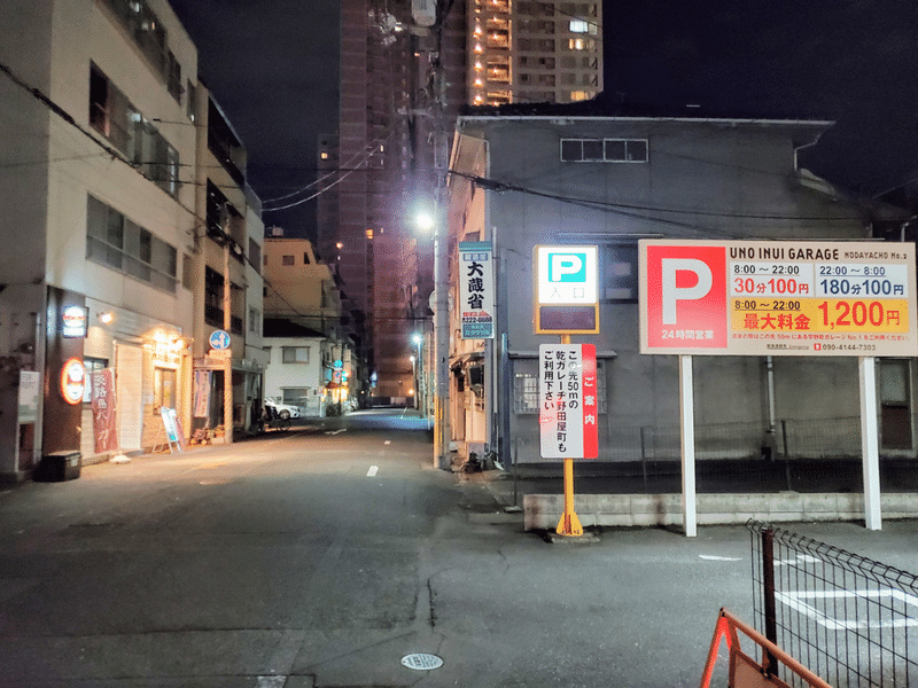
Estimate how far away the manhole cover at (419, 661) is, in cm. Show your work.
Opposite edges: (400, 661), (443, 661)
Physical span: about 34.0 cm
Apparent span = 443 - 400 = 43 px
Focal length: about 660 px
Distance from the camera = focal length * physical span / apparent span = 660 * 34.0 / 43 = 521.9 cm
